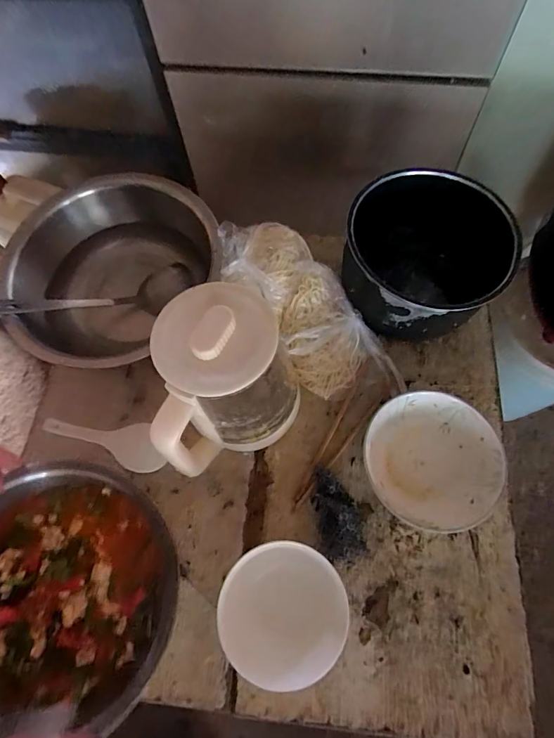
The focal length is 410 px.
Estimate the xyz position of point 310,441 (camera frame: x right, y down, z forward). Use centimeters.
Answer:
(4.8, 10.4, 58.3)

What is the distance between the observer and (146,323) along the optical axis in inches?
26.13

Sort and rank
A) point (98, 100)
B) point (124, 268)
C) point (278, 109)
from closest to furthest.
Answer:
point (124, 268) < point (278, 109) < point (98, 100)

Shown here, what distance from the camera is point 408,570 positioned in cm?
51.2

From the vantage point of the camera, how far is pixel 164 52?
0.93 metres

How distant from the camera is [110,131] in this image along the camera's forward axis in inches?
39.43

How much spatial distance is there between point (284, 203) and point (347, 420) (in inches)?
29.81

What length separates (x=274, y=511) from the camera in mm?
547

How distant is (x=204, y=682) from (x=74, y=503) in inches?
10.12

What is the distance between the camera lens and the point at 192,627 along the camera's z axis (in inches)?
19.55

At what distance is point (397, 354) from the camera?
0.61 meters

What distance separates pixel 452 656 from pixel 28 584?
19.12 inches

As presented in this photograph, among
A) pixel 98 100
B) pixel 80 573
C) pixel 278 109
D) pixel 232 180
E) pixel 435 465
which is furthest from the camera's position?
pixel 232 180

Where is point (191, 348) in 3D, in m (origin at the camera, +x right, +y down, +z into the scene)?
(-0.087, -0.020, 0.414)

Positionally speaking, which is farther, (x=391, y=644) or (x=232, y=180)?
(x=232, y=180)

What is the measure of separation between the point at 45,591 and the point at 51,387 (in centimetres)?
32.0

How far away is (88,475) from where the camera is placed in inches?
18.22

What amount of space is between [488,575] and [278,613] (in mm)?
266

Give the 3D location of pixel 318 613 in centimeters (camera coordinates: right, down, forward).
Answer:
(4.6, 27.0, 44.9)

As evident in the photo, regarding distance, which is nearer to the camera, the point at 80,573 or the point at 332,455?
the point at 80,573

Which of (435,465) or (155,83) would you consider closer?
(435,465)

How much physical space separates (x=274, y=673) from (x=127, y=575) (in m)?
0.19

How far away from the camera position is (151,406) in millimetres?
630
